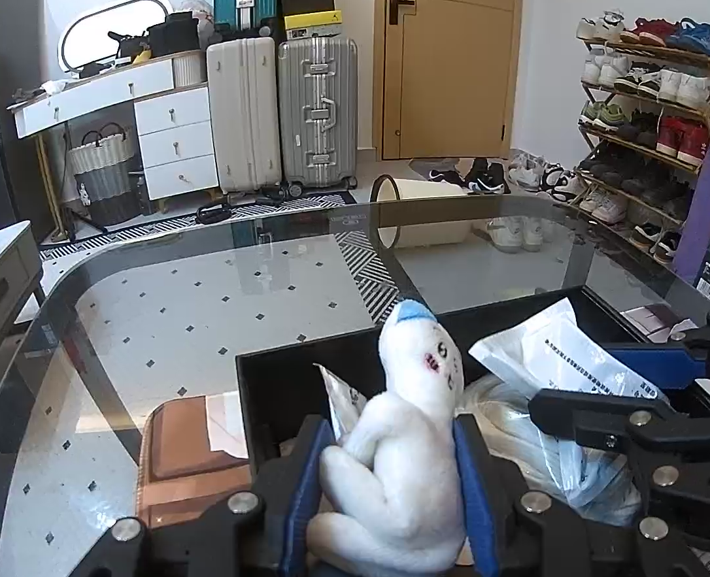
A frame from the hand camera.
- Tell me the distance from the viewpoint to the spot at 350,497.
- about 0.09 m
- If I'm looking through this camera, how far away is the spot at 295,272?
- about 0.38 m
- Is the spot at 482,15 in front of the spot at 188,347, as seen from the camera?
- no
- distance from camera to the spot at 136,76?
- about 1.37 m
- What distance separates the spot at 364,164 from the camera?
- about 2.28 m
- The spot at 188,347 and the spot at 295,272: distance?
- about 0.13 m
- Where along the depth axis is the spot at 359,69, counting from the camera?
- about 2.03 m
